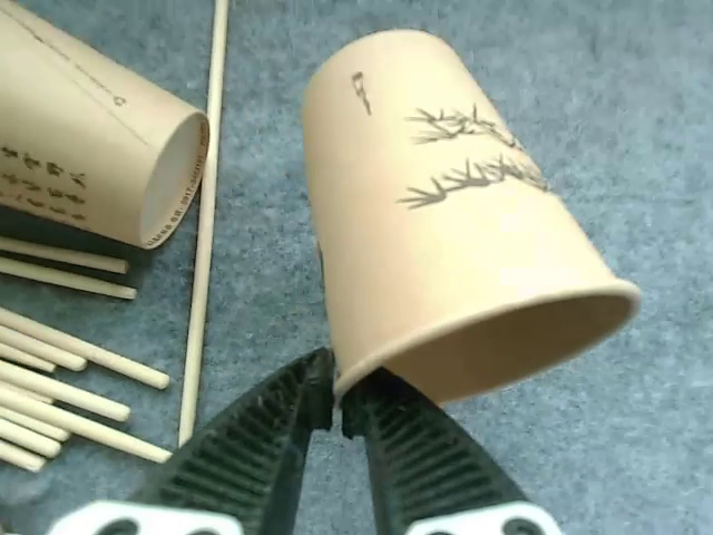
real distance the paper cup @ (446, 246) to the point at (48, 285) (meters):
0.172
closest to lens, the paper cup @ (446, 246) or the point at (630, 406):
paper cup @ (446, 246)
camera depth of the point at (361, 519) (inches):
7.7
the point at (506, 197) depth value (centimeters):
10.5
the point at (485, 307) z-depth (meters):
0.089
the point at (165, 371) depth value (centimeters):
19.7
